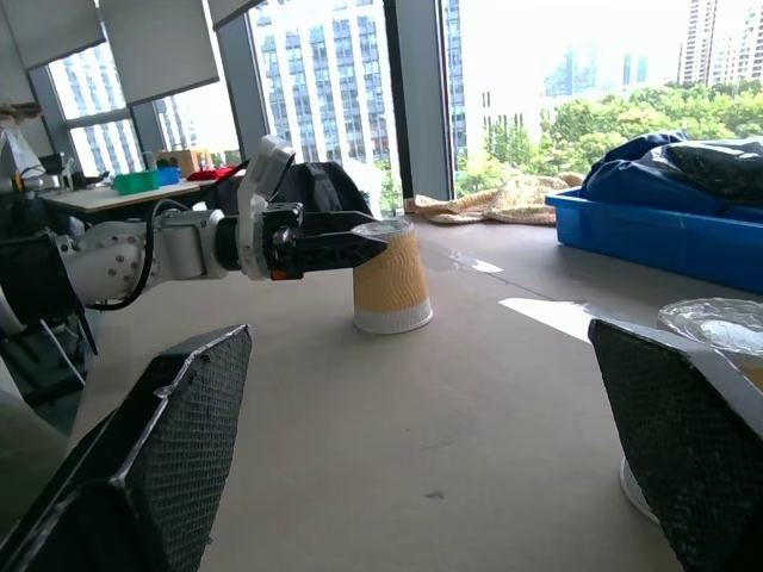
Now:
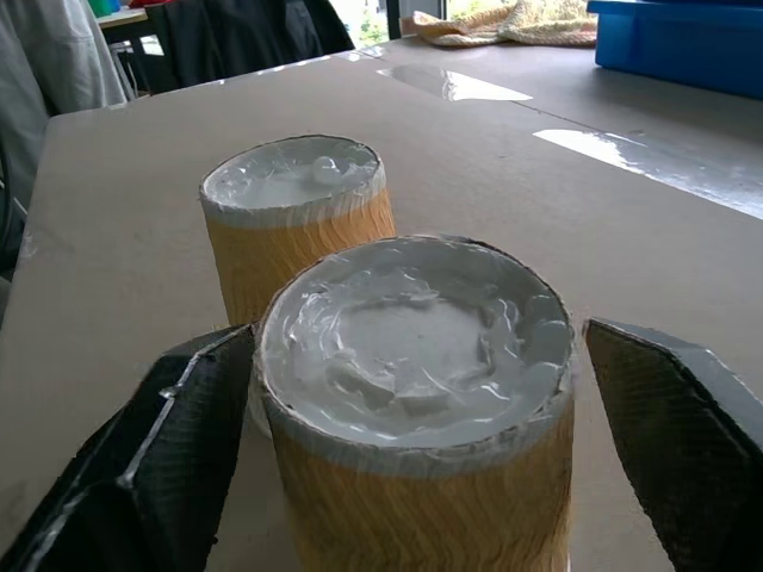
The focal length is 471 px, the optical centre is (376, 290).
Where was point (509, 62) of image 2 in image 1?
[490, 238]
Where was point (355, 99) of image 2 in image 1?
hidden
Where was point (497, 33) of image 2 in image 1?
[483, 213]
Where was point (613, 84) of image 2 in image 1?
[570, 258]
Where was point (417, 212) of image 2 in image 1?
[396, 367]
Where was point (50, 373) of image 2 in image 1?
hidden
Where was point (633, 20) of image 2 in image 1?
[580, 213]
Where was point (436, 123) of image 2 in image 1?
hidden
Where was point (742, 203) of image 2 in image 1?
hidden
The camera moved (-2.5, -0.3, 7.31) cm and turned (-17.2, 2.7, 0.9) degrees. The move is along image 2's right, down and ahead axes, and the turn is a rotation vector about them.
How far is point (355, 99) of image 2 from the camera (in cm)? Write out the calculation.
In image 1: hidden, so can't triangulate
Estimated depth ≈ 46.6 cm
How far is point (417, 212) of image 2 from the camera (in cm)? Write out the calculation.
In image 1: (396, 367)
Lens distortion: small
Corrected for the turn = (396, 367) rotated by (17.2, -2.7, -0.9) degrees = (374, 224)
Parallax in x = 374 − 417 = -43 px
Pixels from centre = 374 − 376 = -2 px
Depth = (focal length × move right − pixels from centre × move ahead) ÷ parallax = (471 × (-2.5) − (-2) × 7.31) ÷ (-43) = (-1177.5 − (-14.62)) ÷ (-43) = -1162.88 ÷ (-43) = 27.0 cm
